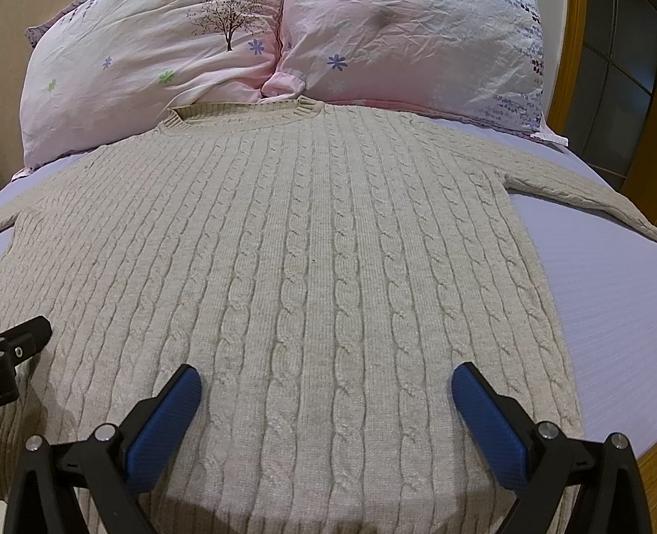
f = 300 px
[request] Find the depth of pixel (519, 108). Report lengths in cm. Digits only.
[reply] 34.9
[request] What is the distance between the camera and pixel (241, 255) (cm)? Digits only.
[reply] 15.5
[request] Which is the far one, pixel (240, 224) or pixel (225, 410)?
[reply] pixel (240, 224)
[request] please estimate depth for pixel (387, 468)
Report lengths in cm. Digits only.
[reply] 8.8
